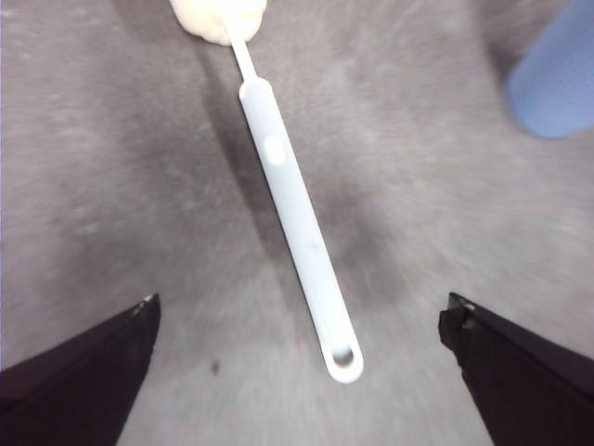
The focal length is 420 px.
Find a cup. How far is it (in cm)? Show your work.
Position in the image: (556, 78)
Opposite edges: (548, 22), (548, 137)
Apparent size = 137 - 22 = 115 px
Real size: about 7.0 cm
Distance from the camera = focal length * real size / apparent size = 420 * 7.0 / 115 = 25.6 cm
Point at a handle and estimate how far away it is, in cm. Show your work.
Position in the image: (295, 218)
Opposite edges: (250, 79), (351, 381)
Apparent size = sqrt((351 - 250)^2 + (381 - 79)^2) = 318 px
Real size: about 17.2 cm
Distance from the camera = focal length * real size / apparent size = 420 * 17.2 / 318 = 22.7 cm
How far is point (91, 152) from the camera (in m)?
0.23
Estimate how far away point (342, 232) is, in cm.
24.1
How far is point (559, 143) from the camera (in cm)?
28.2
